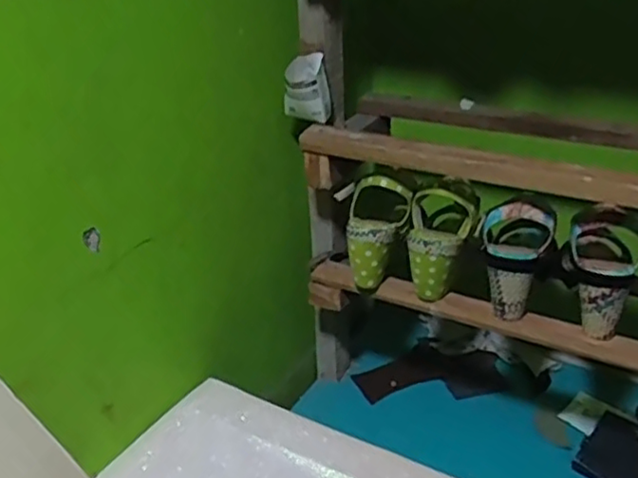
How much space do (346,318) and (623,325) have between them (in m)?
0.450

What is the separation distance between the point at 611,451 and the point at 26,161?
830 millimetres

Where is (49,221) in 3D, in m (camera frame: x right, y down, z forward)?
(-0.251, -0.016, 0.628)

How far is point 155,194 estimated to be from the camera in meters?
0.763

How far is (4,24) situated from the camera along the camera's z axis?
21.26 inches

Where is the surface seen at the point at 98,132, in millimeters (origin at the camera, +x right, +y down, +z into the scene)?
(-219, -106, 666)

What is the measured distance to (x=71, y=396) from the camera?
0.688 meters

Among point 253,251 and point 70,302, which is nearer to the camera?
point 70,302

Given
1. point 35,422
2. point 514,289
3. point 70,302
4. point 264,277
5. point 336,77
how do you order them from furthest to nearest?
point 264,277 → point 336,77 → point 514,289 → point 70,302 → point 35,422

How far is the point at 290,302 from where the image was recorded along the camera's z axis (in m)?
1.052

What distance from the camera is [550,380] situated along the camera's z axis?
1.111 metres

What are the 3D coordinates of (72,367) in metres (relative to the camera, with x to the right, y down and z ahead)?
(-0.248, 0.130, 0.678)

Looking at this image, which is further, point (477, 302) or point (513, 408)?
point (513, 408)

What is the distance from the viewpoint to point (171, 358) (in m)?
0.826

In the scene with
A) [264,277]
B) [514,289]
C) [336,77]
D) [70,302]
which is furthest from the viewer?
[264,277]

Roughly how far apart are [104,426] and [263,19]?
1.705ft

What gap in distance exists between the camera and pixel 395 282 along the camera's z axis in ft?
2.897

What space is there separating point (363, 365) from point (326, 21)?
0.575 metres

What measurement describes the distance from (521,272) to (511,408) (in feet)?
1.154

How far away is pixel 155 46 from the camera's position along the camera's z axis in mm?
714

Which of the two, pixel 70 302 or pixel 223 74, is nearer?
pixel 70 302

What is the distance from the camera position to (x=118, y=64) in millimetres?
670

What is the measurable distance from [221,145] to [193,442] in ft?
1.211
